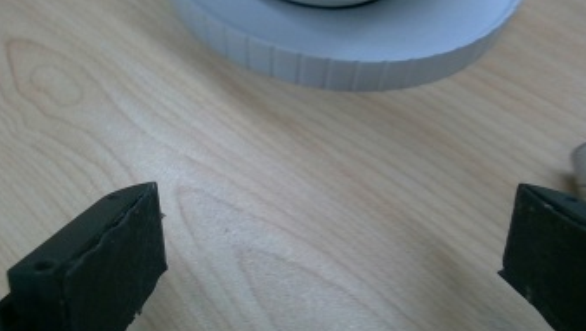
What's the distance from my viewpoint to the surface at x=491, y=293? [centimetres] 10.8 cm
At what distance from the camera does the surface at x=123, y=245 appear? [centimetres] 7.0 cm
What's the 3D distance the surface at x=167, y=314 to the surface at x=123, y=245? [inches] 1.6 in
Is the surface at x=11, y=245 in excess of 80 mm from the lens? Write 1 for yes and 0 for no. 1
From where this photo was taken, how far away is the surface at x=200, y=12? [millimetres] 143 mm
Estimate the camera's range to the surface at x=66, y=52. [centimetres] 14.8 cm
